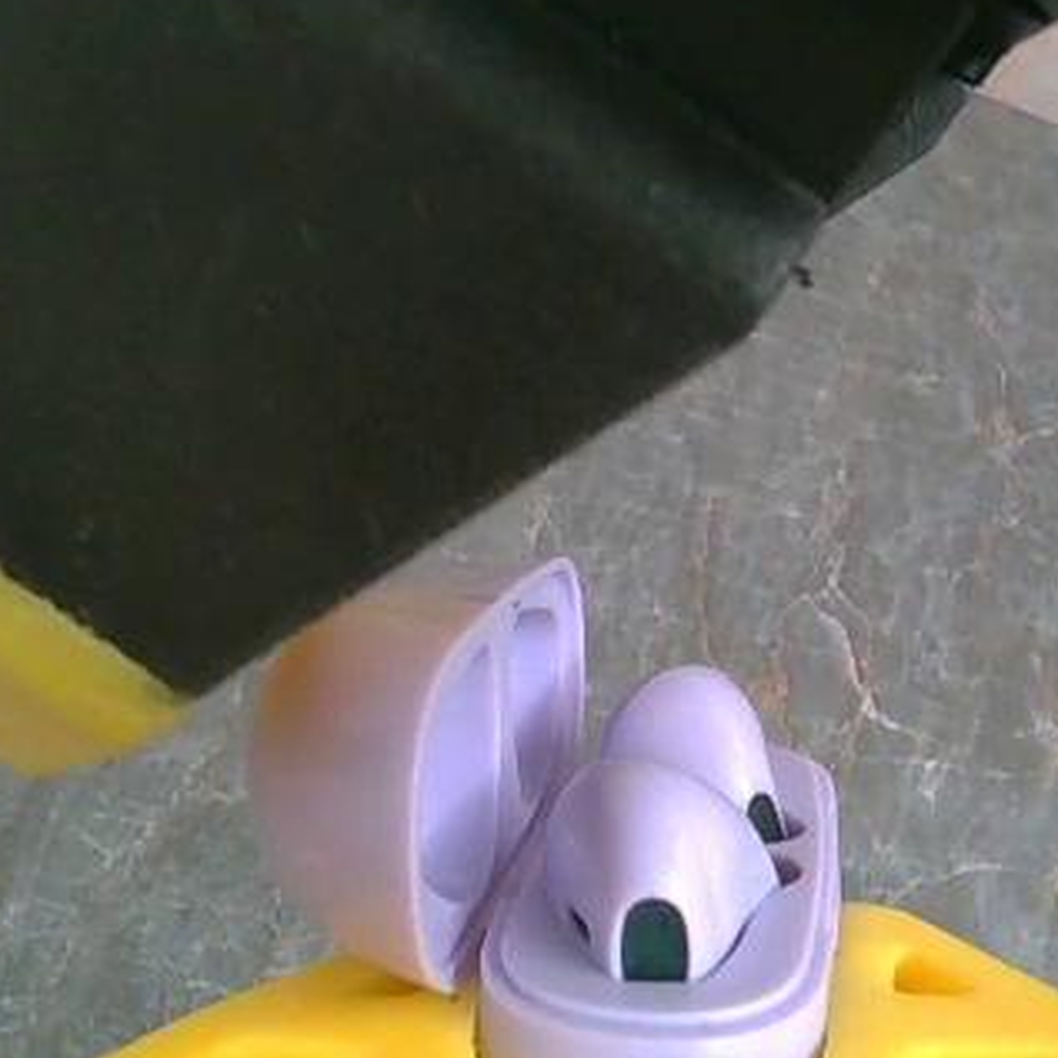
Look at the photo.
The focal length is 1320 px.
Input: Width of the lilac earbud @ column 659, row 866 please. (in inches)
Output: around 0.5 in
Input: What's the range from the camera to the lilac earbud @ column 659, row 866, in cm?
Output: around 7.1 cm
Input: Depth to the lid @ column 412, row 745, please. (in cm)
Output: around 6.9 cm
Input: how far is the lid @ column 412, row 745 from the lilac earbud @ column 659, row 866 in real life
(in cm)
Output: around 1.5 cm
